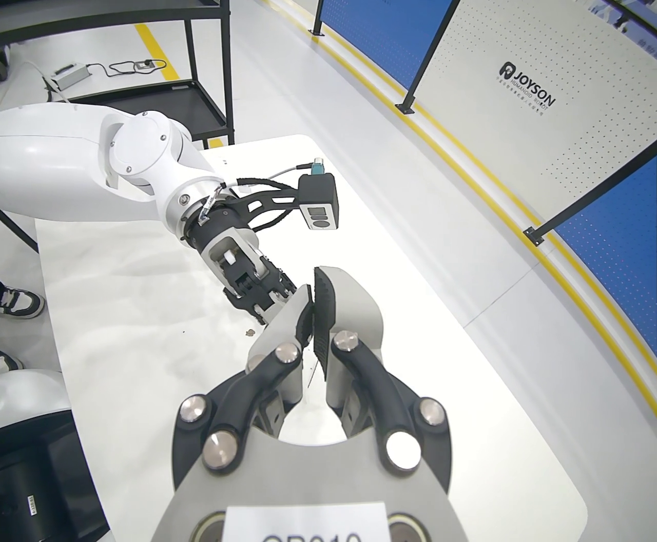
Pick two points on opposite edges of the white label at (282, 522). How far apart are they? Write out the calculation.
Physical span ≈ 3.2 cm
Edge pixels: (225, 522), (387, 522)
Span in pixels = 387 - 225 = 162 px
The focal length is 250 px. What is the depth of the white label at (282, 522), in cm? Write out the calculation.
Depth = focal length · physical span / span in pixels = 250 · 3.2 / 162 = 4.9 cm
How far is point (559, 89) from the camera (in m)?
1.330
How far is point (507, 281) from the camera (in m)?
1.457
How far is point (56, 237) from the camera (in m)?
0.371
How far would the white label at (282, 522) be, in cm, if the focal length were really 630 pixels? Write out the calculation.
Depth = focal length · physical span / span in pixels = 630 · 3.2 / 162 = 12.4 cm
